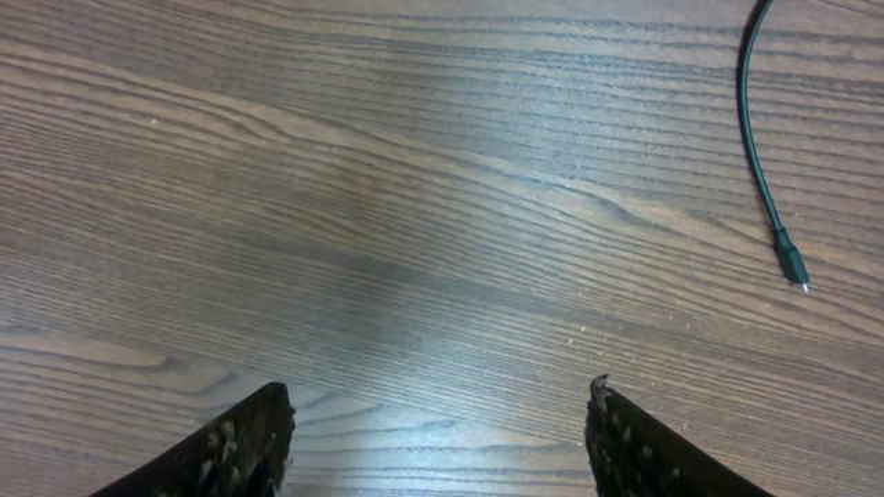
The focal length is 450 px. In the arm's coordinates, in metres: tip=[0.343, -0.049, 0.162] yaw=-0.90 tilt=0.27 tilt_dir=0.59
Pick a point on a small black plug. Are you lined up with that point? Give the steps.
Small black plug: pixel (783, 247)
Where the gripper would land: (434, 252)
Error right in the image ≈ 0.206 m
Error up in the image ≈ 0.007 m
Image right, in the arm's axes = (cos(yaw), sin(yaw)) = (cos(-0.90), sin(-0.90)) = (0.622, -0.783)
Image up, in the arm's axes = (-sin(yaw), cos(yaw)) = (0.783, 0.622)
Move = error right × image right + error up × image up = 0.206 × (0.622, -0.783) + 0.007 × (0.783, 0.622) = (0.134, -0.157) m
New position = tip + move = (0.343, -0.049) + (0.134, -0.157) = (0.477, -0.206) m
Distance to move = √(0.134² + (-0.157)²) = 0.206 m
Lined up (within 0.02 m)? 0.206 ≥ 0.02, so no
